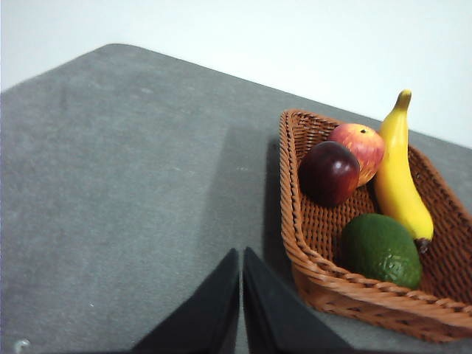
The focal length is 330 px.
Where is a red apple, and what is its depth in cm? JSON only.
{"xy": [359, 138], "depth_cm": 38.1}
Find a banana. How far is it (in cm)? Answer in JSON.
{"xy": [399, 198], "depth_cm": 35.5}
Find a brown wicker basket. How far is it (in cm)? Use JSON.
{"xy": [435, 313], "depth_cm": 21.1}
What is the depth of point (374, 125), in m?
0.69
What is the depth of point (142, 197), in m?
0.31
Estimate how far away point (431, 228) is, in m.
0.32
